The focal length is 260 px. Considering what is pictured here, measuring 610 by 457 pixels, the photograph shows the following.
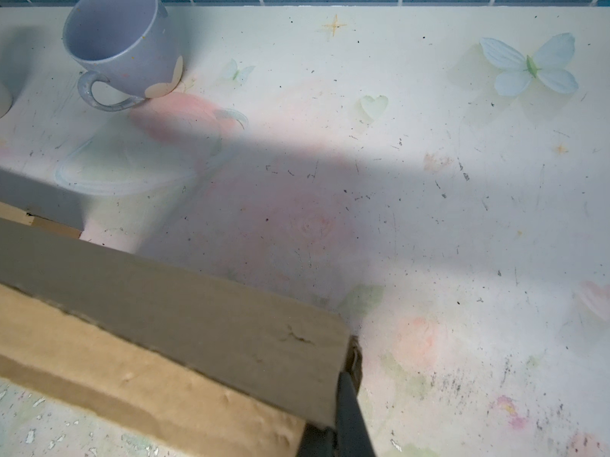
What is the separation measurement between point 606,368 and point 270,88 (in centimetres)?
45.7

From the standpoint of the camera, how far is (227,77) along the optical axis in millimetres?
381

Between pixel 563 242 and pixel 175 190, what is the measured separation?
43.7 cm

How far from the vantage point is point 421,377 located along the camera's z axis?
0.228 metres

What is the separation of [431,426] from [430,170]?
0.786 feet

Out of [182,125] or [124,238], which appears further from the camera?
[182,125]

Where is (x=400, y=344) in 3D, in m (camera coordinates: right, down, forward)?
(0.093, 0.107, 0.239)

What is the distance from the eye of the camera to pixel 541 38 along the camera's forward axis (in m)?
0.297

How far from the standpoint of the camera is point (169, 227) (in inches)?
13.09

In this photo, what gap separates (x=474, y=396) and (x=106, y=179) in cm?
48.7

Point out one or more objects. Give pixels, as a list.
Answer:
- lavender mug (122,51)

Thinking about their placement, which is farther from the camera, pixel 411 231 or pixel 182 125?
pixel 182 125

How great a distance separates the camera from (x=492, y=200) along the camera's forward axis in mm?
257

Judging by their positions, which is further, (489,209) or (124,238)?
(124,238)

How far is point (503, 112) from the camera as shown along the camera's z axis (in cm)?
28.1

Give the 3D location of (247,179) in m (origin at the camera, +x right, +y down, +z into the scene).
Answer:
(-0.068, -0.055, 0.328)

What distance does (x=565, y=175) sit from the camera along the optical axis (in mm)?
248

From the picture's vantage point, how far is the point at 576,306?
0.214 metres
